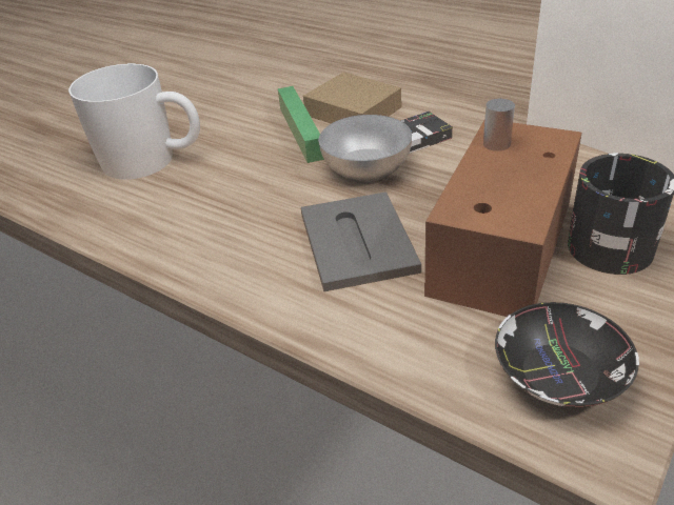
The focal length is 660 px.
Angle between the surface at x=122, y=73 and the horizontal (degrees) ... 90°
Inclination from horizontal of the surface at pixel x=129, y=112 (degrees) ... 89°
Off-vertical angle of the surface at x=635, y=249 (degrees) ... 1°
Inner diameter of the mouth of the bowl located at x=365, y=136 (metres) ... 0.082 metres
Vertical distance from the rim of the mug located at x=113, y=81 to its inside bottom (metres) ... 0.080 metres
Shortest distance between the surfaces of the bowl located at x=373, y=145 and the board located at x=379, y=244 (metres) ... 0.018 metres
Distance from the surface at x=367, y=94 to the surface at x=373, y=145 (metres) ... 0.084 metres
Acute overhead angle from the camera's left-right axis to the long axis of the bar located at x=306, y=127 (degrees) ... 74°
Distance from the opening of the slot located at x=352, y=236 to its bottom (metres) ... 0.006 metres
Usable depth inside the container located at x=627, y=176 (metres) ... 0.062 metres
